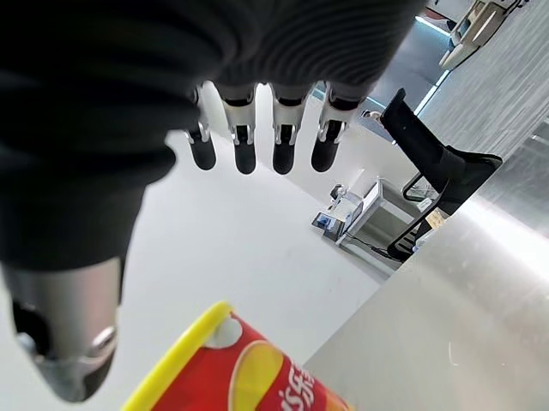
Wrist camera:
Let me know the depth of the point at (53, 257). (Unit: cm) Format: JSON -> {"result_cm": 5.4}
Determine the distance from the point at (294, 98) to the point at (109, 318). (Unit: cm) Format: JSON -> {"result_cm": 12.2}
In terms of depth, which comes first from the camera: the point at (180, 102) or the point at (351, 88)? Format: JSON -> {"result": "point at (180, 102)"}
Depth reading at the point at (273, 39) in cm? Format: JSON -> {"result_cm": 6.7}
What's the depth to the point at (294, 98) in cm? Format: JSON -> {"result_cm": 13.6}
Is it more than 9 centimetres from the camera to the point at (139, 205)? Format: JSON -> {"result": false}
